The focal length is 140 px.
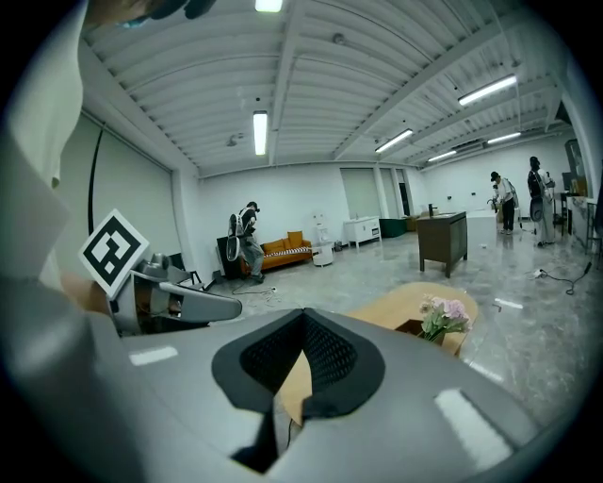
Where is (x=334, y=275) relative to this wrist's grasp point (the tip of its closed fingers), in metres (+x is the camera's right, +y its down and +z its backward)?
(0.542, 0.550, -2.191)

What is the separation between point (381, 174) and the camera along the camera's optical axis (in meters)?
4.209

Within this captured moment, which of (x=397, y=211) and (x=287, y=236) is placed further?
(x=397, y=211)

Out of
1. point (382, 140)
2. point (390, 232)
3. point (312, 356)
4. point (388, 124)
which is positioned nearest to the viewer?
point (312, 356)

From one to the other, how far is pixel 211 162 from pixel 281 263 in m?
2.934

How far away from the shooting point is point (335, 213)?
387.5 cm

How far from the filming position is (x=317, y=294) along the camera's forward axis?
180.5 centimetres

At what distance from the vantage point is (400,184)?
14.015ft

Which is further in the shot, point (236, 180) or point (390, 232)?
point (390, 232)

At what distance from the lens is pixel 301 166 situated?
142.06 inches

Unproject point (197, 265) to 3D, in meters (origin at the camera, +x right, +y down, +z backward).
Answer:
(-2.055, 0.504, -2.382)

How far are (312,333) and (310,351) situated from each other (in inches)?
0.65

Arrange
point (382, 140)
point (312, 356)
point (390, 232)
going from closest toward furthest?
point (312, 356), point (382, 140), point (390, 232)

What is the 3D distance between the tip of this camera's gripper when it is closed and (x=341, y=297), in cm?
170.4

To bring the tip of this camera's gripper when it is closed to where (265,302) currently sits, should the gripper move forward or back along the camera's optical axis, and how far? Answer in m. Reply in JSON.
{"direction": "forward", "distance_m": 1.717}

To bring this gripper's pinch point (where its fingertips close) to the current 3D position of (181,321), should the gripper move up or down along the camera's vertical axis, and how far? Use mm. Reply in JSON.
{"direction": "down", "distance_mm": 25}

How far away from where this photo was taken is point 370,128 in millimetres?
2231

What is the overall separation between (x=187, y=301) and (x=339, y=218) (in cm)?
402.7

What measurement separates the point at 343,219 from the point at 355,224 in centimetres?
44.4

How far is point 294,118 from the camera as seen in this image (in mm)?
2005

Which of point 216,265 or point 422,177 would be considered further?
point 422,177

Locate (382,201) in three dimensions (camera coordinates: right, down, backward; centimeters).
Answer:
(259.1, -123.9, -416.5)

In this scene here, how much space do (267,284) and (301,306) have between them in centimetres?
104.3

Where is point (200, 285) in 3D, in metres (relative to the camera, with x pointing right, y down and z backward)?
(-1.393, 0.620, -1.640)

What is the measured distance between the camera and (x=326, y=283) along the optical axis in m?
2.084

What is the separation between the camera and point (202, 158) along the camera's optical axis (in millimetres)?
2514

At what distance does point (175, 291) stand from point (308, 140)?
3526 millimetres
